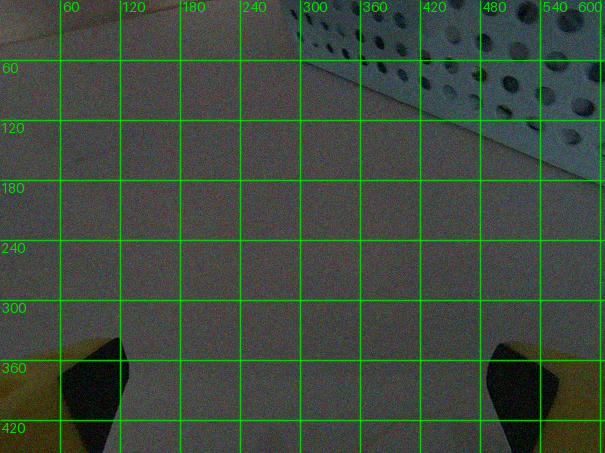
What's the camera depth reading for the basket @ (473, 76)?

Estimated at 177 millimeters.

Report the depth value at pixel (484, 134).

That's 193 millimeters.

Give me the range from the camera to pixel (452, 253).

The camera is 162 millimeters from pixel (452, 253).

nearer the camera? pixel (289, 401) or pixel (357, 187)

Pixel (289, 401) is nearer.

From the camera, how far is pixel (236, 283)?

Estimated at 177 millimeters.

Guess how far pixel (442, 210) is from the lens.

It's 176 millimeters away.

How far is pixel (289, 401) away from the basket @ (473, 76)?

Somewhere around 168 millimeters.

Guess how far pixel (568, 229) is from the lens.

156 millimeters from the camera.

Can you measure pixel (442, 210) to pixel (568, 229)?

I get 51 millimeters.

